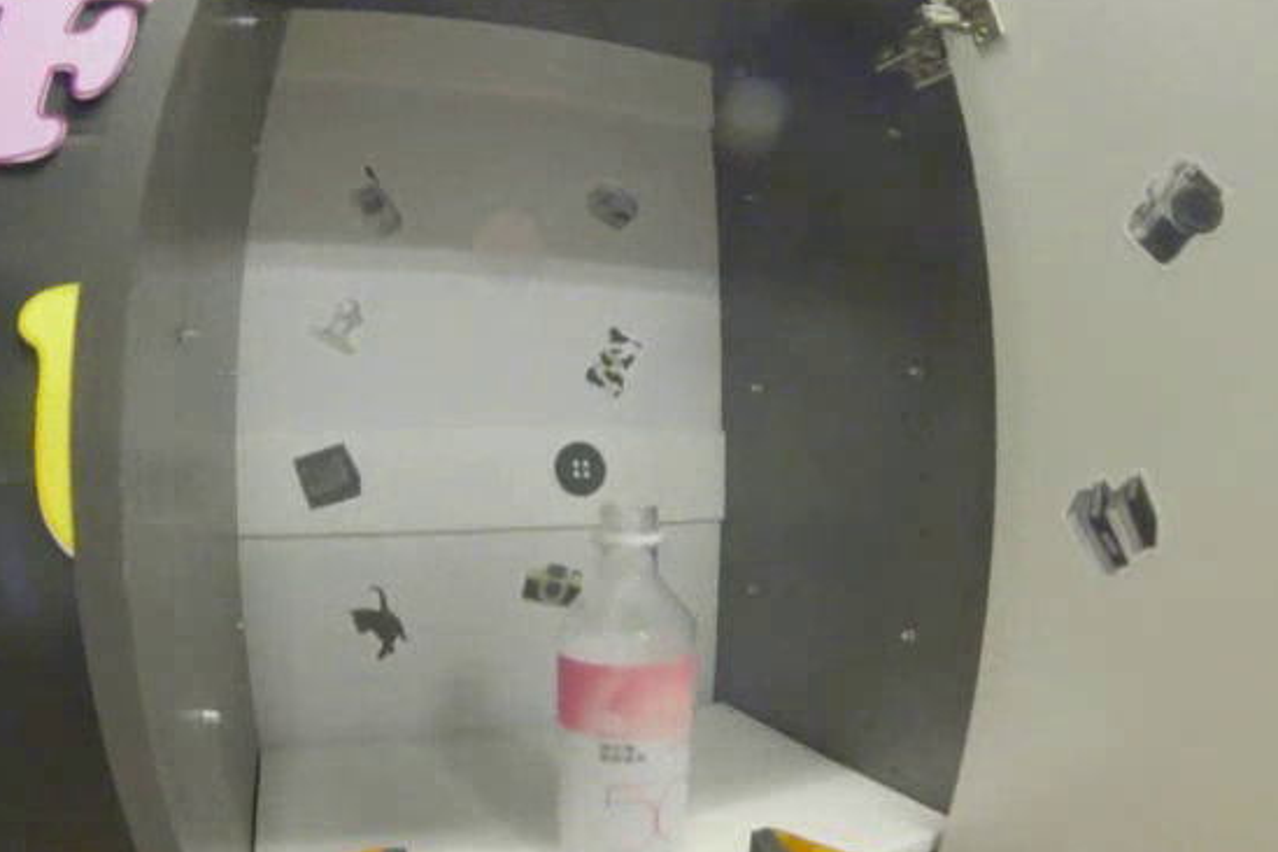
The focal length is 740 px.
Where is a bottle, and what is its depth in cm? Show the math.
Position in the image: (625, 708)
Edge pixels: (555, 701), (694, 701)
Apparent size = 694 - 555 = 139 px
Actual size ≈ 6.2 cm
Depth = focal length * actual size / apparent size = 740 * 6.2 / 139 = 33.0 cm
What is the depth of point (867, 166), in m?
0.408
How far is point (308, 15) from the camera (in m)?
0.453
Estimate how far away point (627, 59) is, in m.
0.549
